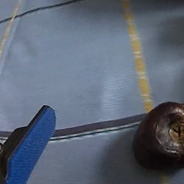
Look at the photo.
Between the worktop @ <71, 36> and point <64, 120>, the more distant from the lens is the worktop @ <71, 36>.
From the viewpoint of this photo, point <33, 157> is 3.7 in away.
In this image, the depth of point <149, 45> is roughly 6.4 in.
The distance from point <127, 28> to the worktop @ <71, 36> is 2.3 in.
Weighing point <104, 177> against point <143, 75> for camera distance, the nearer is point <104, 177>.
The vector from point <149, 45> to point <33, 157> has a length of 5.1 in.
